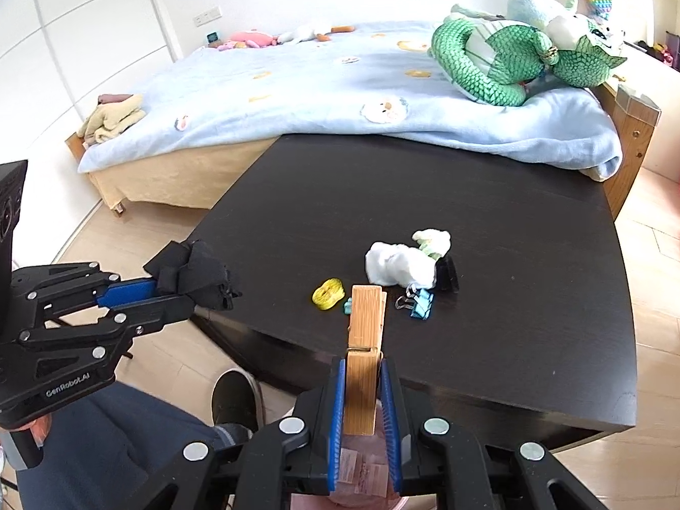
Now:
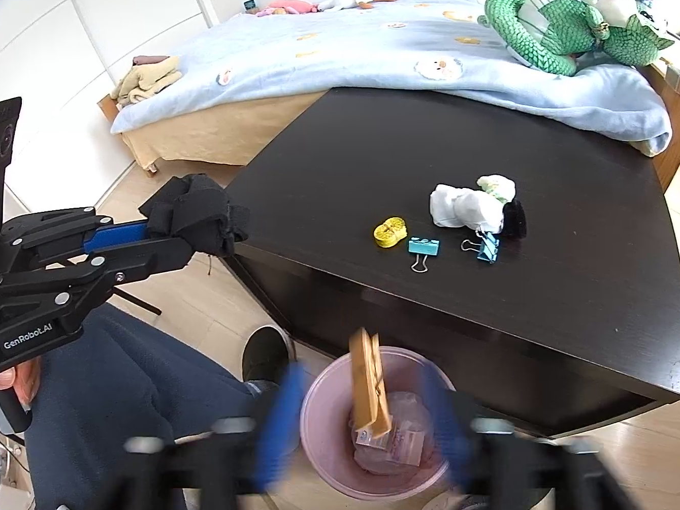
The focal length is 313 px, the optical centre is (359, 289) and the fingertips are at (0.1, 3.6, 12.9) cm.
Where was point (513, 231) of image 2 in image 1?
[446, 286]
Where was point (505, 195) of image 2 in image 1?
[438, 250]
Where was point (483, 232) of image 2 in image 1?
[415, 290]
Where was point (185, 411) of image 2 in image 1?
[159, 460]
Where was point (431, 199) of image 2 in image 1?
[366, 260]
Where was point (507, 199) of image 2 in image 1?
[439, 254]
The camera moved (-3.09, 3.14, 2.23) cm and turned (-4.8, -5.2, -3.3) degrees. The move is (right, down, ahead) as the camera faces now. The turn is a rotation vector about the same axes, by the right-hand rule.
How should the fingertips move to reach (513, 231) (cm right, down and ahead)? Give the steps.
Match in image 1: (446, 286)
Lens distortion: too large to triangulate
Estimated depth: about 25.3 cm
Right of the camera: about 13.8 cm
Down from the camera: about -5.2 cm
Offset = (right, down, depth) - fingertips = (13.8, -5.2, 25.3) - (0.1, 3.6, 12.9) = (13.7, -8.8, 12.4) cm
Between the fingers? no
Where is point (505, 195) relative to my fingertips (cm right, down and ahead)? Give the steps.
Match in image 1: (438, 250)
Lens distortion: too large to triangulate
Estimated depth: about 26.5 cm
Right of the camera: about 13.8 cm
Down from the camera: about -8.9 cm
Offset = (right, down, depth) - fingertips = (13.8, -8.9, 26.5) - (0.1, 3.6, 12.9) = (13.7, -12.5, 13.6) cm
Between the fingers? no
